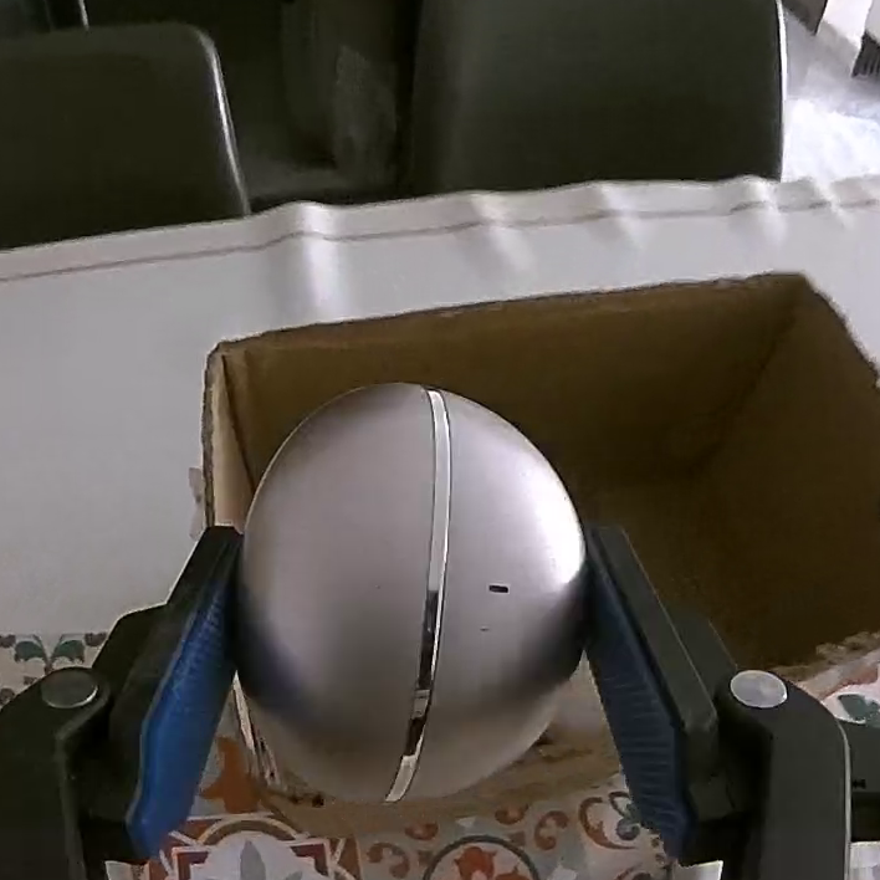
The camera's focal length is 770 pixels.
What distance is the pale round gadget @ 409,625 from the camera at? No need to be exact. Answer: About 10 cm from the camera.
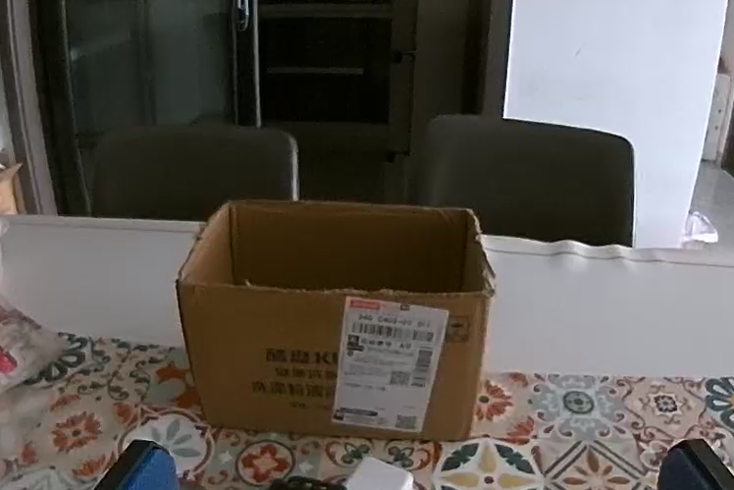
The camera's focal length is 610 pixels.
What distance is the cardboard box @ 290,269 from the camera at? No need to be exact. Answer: About 59 cm from the camera.
